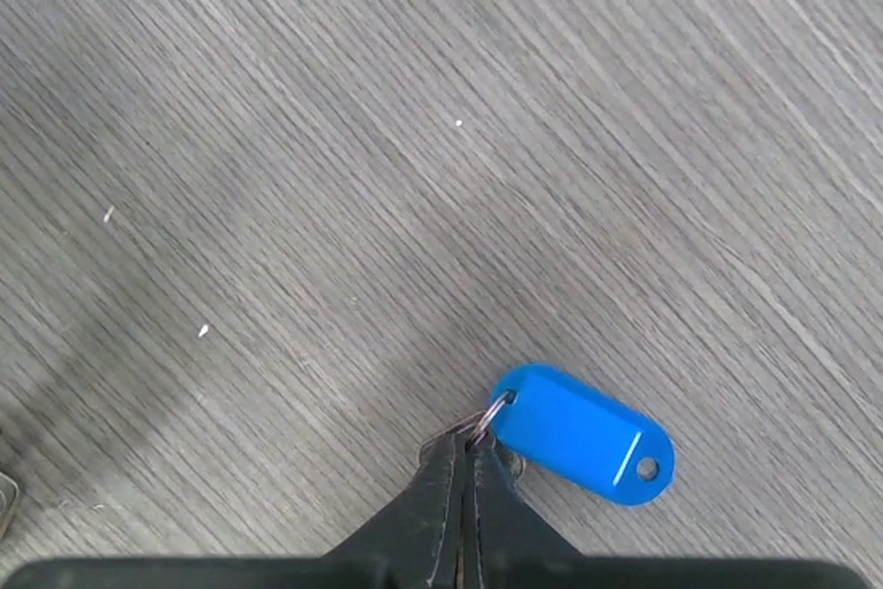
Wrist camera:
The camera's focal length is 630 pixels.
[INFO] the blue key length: 1.9in.
